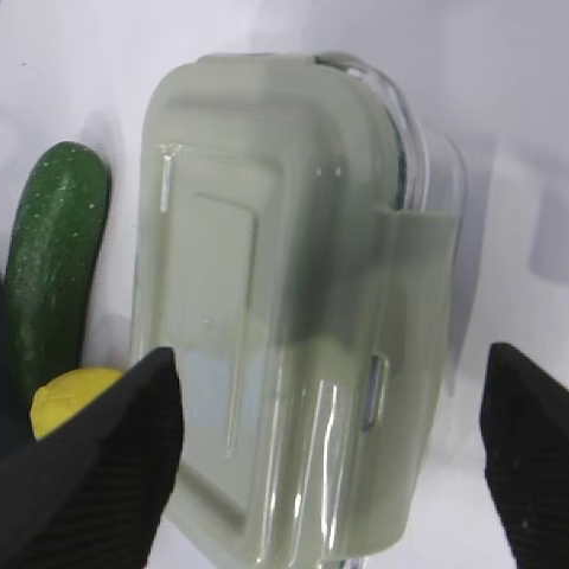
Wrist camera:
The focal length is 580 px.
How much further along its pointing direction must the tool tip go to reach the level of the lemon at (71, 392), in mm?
Roughly 131 millimeters ahead of the tips.
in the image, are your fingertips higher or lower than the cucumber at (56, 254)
In the image, the fingertips appear lower than the cucumber at (56, 254).
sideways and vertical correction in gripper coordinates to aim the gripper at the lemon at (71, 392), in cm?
To line the gripper up with the lemon at (71, 392) in its own frame, it should move 11.9 centimeters to the left and 9.8 centimeters down.
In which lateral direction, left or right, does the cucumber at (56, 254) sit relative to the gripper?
I'm going with left.
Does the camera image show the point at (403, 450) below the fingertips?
Yes.
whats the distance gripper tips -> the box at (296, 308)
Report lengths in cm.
The gap is 1.9 centimeters.
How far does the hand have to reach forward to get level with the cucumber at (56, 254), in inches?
7.3 inches in the pointing direction.
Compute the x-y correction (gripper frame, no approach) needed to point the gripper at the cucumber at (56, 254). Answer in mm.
Go 139 millimeters to the left and 50 millimeters down.
